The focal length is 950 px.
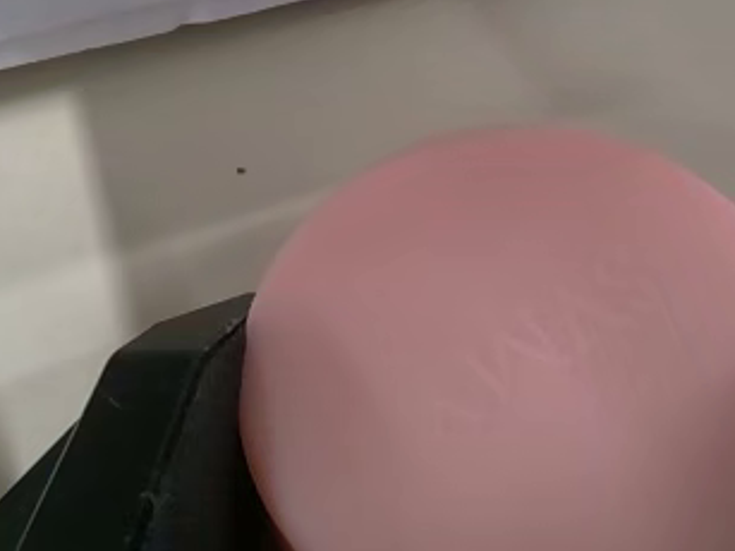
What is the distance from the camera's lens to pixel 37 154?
0.130 meters

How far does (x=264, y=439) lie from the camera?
82mm

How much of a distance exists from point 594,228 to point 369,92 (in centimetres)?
5.3

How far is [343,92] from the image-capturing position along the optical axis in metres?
0.135

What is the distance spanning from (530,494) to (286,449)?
2.1cm

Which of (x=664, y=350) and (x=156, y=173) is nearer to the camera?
(x=664, y=350)

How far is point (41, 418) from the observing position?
0.326ft

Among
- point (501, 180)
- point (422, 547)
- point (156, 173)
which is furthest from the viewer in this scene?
point (156, 173)

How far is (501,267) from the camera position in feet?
0.295

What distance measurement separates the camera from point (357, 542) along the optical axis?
76 mm

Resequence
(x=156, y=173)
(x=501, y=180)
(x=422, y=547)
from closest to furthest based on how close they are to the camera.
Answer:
(x=422, y=547), (x=501, y=180), (x=156, y=173)

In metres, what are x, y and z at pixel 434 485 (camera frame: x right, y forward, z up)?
(0.006, 0.078, -0.017)

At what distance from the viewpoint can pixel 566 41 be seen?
0.456 ft

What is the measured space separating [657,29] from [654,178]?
0.177 ft

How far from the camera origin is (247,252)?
0.114m

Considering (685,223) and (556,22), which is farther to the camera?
(556,22)

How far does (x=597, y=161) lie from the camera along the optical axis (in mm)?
97

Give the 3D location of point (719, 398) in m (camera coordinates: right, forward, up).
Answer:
(0.031, 0.080, -0.011)

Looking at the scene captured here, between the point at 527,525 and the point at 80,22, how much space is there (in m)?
0.092

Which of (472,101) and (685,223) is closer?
(685,223)

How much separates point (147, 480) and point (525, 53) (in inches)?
3.64

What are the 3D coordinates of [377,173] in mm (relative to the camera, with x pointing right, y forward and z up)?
(1, 101, 11)

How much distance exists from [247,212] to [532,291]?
4.5 centimetres
